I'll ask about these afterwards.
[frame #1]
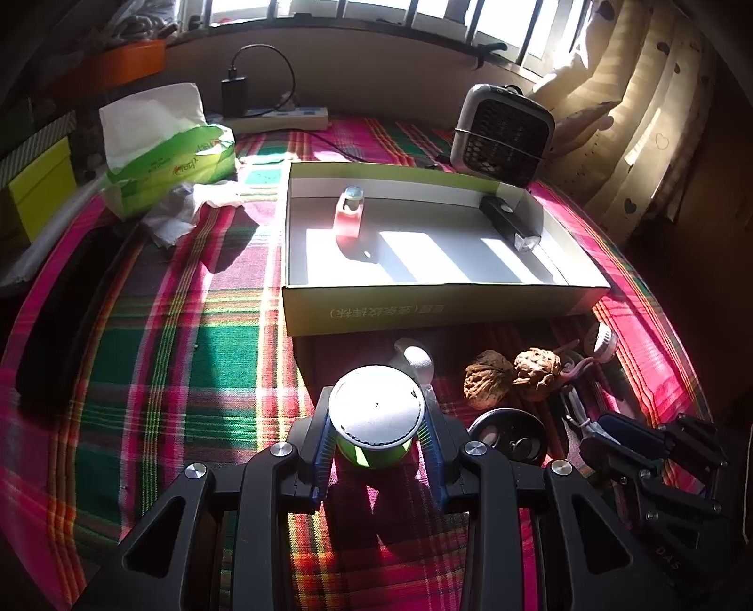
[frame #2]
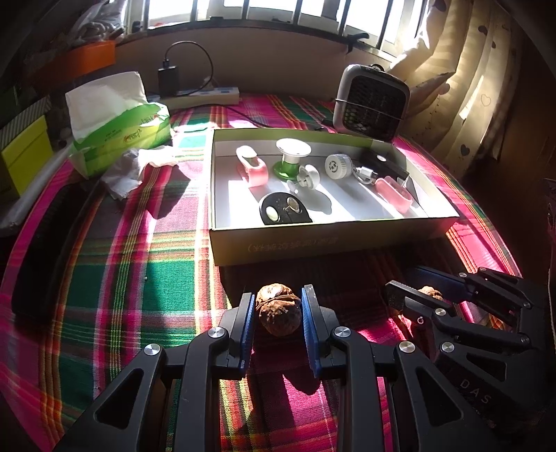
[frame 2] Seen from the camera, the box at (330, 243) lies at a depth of 14.4 centimeters.
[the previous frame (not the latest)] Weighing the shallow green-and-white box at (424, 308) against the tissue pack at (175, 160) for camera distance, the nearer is the shallow green-and-white box.
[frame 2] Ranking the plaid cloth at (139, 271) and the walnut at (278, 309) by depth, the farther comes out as the plaid cloth.
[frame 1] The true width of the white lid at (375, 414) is 3.4 centimeters.
